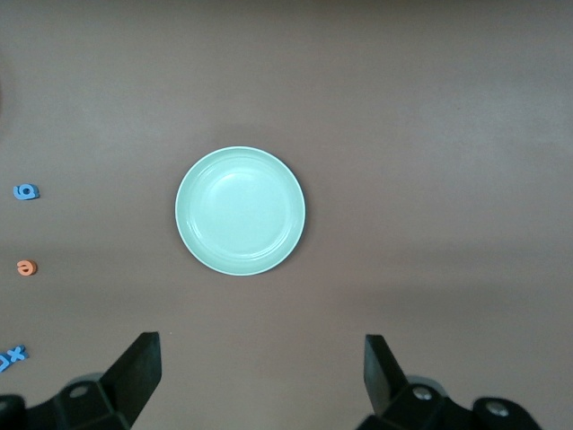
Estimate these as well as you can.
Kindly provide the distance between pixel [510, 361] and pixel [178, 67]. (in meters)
0.715 m.
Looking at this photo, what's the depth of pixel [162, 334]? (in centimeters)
58.3 cm.
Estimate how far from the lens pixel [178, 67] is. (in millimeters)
530 mm.
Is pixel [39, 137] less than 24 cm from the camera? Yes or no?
No.
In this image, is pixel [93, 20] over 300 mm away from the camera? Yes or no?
Yes.
